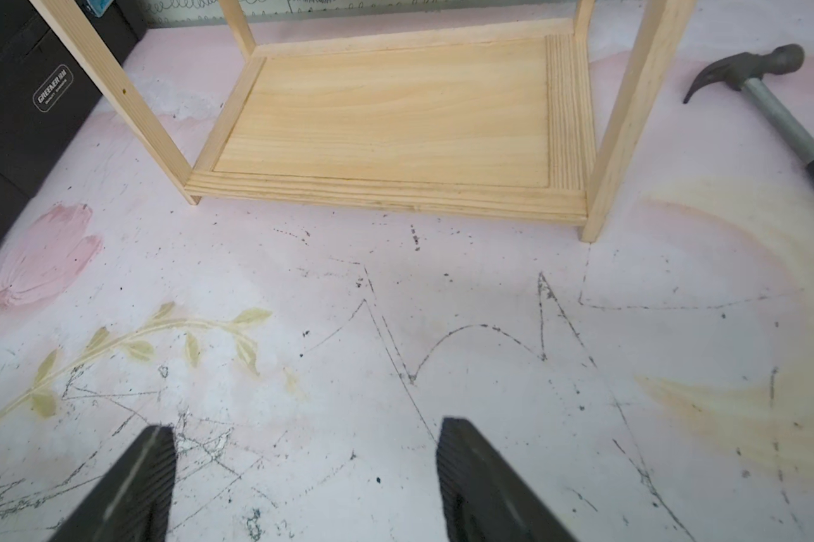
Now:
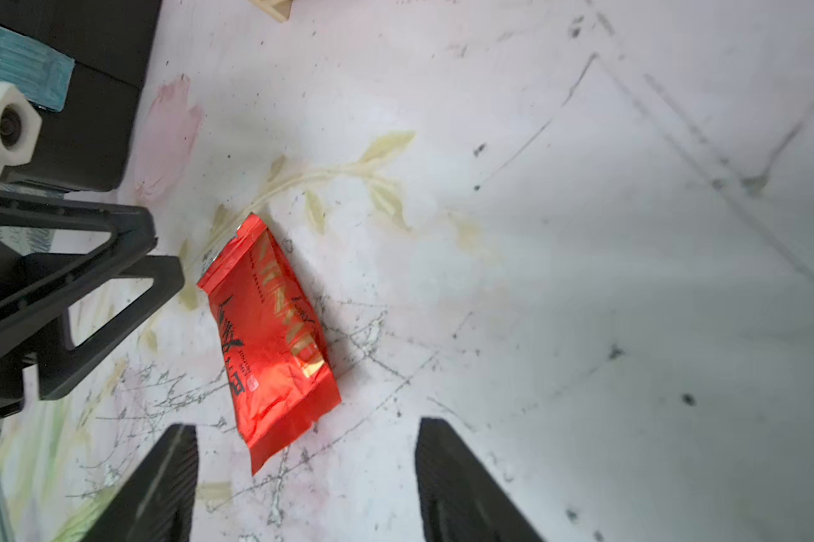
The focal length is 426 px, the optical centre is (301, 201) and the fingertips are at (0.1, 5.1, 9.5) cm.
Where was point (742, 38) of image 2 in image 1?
[416, 312]
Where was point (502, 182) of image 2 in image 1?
[314, 355]
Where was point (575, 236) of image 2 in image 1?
[344, 392]
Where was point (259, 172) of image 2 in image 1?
[148, 309]
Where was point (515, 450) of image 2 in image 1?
[298, 516]
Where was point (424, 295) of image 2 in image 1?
[260, 418]
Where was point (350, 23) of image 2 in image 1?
[242, 228]
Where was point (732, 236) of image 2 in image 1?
[402, 401]
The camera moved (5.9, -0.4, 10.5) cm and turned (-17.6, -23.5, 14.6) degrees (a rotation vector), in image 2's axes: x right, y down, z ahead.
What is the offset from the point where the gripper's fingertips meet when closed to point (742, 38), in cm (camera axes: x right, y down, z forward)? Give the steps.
Match in image 1: (416, 312)
Lens distortion: small
Corrected for the turn = (416, 312) rotated by (17.6, 23.5, -14.6) degrees = (648, 123)
Disparity in x = 648 - 742 = -94 px
Pixels from centre = 648 - 301 = 347 px
Depth = (focal length · move right - pixels from centre · move ahead) / disparity = (426 · 5.9 - 347 · 10.5) / (-94) = (2513.4 - 3643.5) / (-94) = -1130.1 / (-94) = 12.0 cm
Right of the camera ≈ 12.5 cm
Down from the camera ≈ -4.3 cm
From the fingertips = (right, down, depth) - fingertips = (12.5, -4.3, 12.0) - (0.1, 5.1, 9.5) = (12.4, -9.4, 2.5) cm
Is that point where the fingertips would close? no
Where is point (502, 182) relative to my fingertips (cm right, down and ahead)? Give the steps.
Match in image 1: (314, 355)
Lens distortion: small, but non-square pixels can throw off triangulation
Depth ≈ 15.0 cm
Right of the camera = (x - centre x) · depth / focal length = (502 - 301) · 15.0 / 426 = 7.1 cm
Down from the camera = (y - centre y) · depth / focal length = (182 - 201) · 15.0 / 426 = -0.7 cm
From the fingertips = (right, down, depth) - fingertips = (7.1, -0.7, 15.0) - (0.1, 5.1, 9.5) = (7.0, -5.8, 5.5) cm
Is that point where the fingertips would close? no
